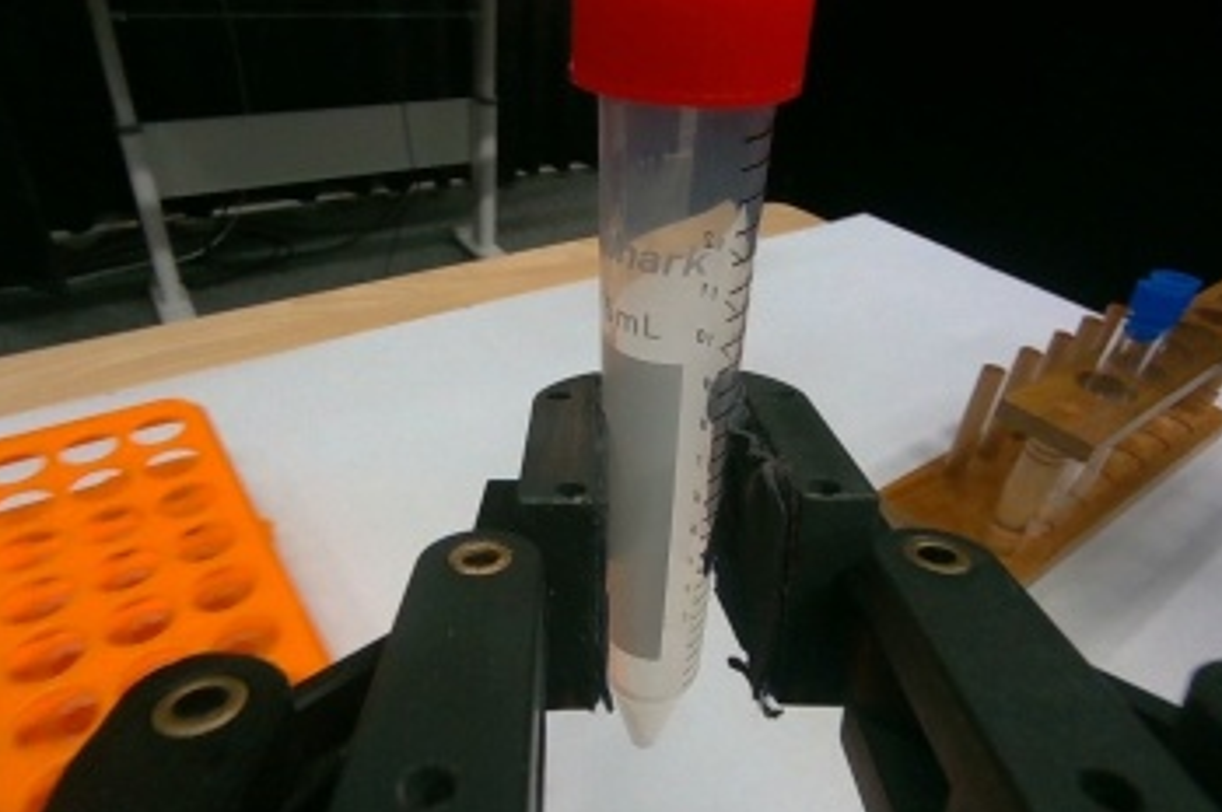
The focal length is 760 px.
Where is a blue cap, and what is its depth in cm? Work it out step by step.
Pixel: (1167, 288)
Edges: (1138, 337), (1178, 271)
Size in pixels = sqrt((1178 - 1138)^2 + (337 - 271)^2) = 77 px
Real size: about 2.9 cm
Depth = focal length * real size / size in pixels = 760 * 2.9 / 77 = 28.6 cm
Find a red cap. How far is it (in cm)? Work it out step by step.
Pixel: (691, 50)
Edges: (575, 50), (807, 50)
Size in pixels = 807 - 575 = 232 px
Real size: about 1.9 cm
Depth = focal length * real size / size in pixels = 760 * 1.9 / 232 = 6.2 cm
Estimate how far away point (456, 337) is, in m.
0.447
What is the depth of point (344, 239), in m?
2.023
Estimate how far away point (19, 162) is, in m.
1.311
